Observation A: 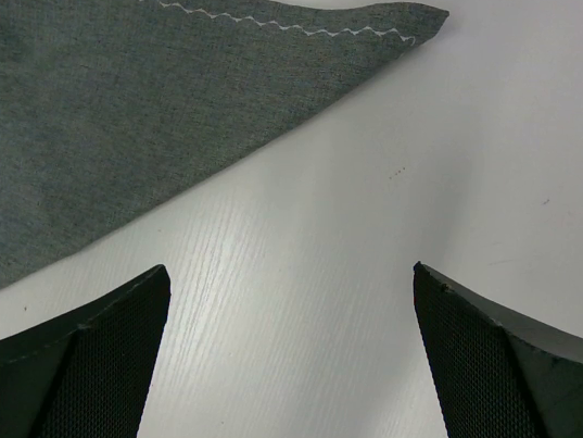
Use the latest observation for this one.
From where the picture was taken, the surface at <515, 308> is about 30 cm away.
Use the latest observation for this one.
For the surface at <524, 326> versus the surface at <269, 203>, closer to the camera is the surface at <524, 326>.
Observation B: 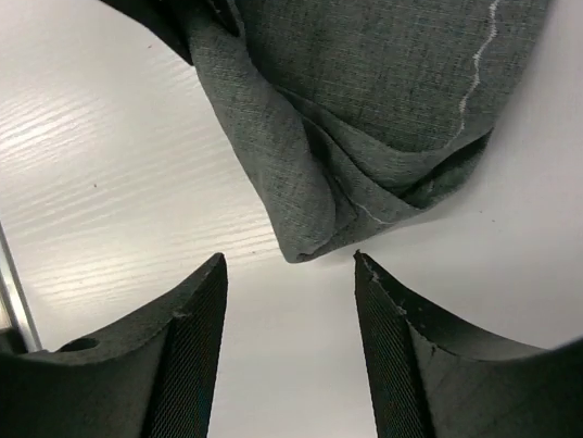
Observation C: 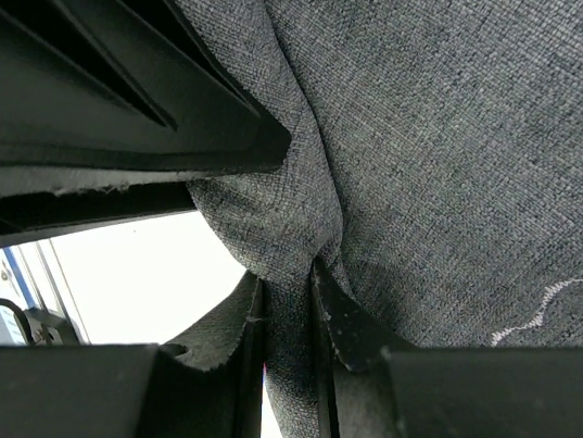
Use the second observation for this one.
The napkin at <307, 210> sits 20 cm from the camera.
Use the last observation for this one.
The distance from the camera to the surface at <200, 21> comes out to 11 cm.
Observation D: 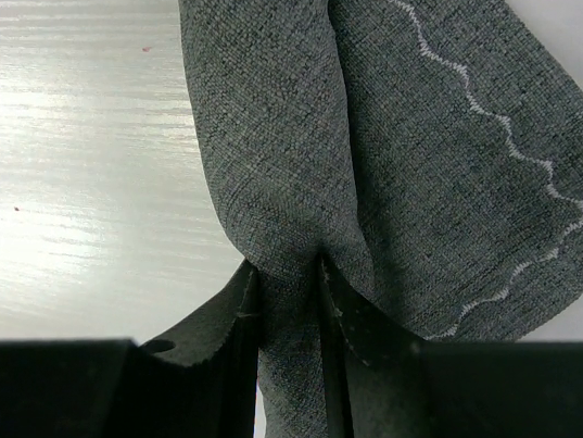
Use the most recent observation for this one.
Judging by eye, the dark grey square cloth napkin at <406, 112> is 13 cm from the camera.
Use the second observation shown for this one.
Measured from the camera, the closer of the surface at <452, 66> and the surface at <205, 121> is the surface at <452, 66>.
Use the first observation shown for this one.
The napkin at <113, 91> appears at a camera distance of 37 cm.
